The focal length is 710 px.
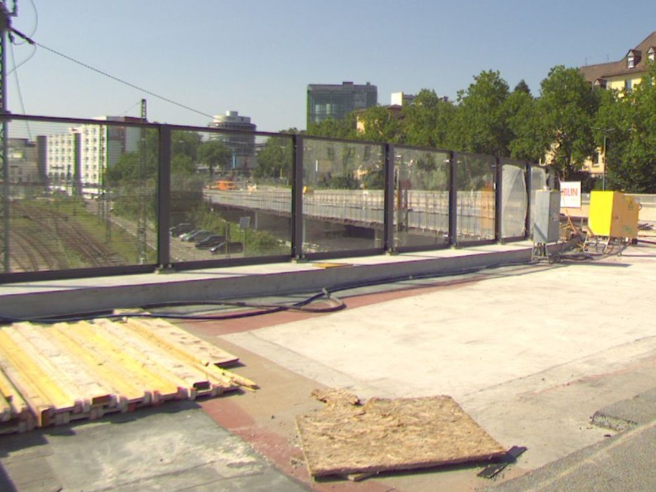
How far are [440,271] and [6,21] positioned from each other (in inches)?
535

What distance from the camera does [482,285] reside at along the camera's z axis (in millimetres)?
10532

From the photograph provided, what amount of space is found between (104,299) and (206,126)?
102 inches

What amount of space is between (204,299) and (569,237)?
11.5 metres

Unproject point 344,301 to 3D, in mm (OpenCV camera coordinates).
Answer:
(240, 661, 9095)

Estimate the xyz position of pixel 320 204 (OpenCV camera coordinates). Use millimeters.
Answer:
(-459, -3712, 67122)

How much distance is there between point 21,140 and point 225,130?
243 centimetres

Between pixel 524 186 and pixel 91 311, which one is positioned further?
pixel 524 186

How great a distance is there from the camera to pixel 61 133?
28.9ft

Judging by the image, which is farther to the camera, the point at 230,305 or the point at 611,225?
the point at 611,225

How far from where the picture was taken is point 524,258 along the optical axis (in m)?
14.0

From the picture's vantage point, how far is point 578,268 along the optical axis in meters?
12.9

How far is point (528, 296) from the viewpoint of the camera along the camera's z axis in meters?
9.60

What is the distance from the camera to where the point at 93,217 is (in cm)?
905

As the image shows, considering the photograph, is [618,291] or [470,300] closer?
[470,300]

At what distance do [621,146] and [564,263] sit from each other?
6509 cm

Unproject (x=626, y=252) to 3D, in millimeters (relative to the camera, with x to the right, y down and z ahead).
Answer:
(7430, 193, 16926)

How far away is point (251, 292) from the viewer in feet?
31.1

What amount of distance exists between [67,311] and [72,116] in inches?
86.5

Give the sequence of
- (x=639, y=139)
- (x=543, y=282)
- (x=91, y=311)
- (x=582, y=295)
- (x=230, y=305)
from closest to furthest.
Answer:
(x=91, y=311) < (x=230, y=305) < (x=582, y=295) < (x=543, y=282) < (x=639, y=139)

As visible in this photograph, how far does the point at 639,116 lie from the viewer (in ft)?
226

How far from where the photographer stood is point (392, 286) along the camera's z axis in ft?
33.8

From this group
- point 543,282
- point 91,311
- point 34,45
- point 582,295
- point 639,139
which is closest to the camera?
point 91,311
